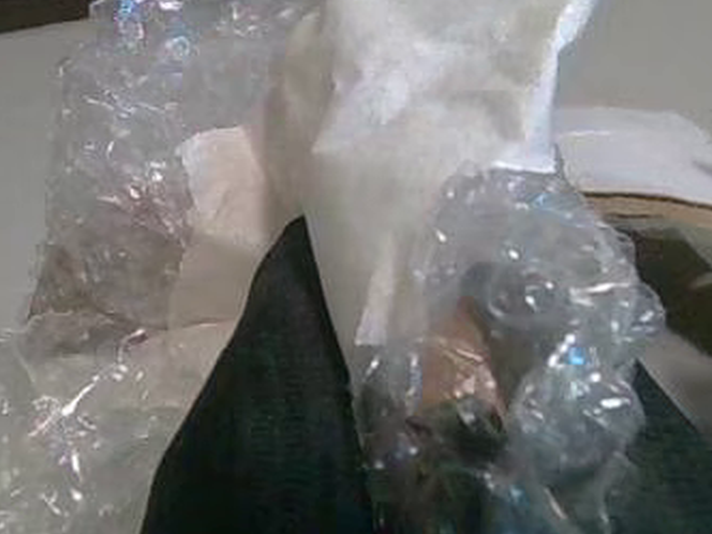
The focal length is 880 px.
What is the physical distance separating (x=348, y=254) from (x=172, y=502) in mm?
23

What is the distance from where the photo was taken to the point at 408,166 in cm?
7.4

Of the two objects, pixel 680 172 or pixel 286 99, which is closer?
pixel 286 99

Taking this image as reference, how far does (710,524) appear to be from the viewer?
6.4cm

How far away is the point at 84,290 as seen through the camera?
123 mm

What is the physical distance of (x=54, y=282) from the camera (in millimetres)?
125

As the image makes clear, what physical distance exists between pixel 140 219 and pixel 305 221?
0.04m

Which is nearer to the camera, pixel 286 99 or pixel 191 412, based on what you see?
pixel 191 412

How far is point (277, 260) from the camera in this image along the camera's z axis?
0.08 metres

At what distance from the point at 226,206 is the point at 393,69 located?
39 millimetres

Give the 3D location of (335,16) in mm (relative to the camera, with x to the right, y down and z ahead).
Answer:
(-2, -29, 98)

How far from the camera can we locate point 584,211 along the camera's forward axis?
0.07 meters

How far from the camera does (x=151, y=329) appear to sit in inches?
4.73

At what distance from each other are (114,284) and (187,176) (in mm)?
18

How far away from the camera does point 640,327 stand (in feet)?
0.21

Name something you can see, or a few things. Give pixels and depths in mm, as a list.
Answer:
- bubble wrap (513, 301): 62 mm

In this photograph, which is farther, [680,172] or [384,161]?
[680,172]

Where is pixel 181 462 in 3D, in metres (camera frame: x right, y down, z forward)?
(-0.013, 0.014, 0.063)
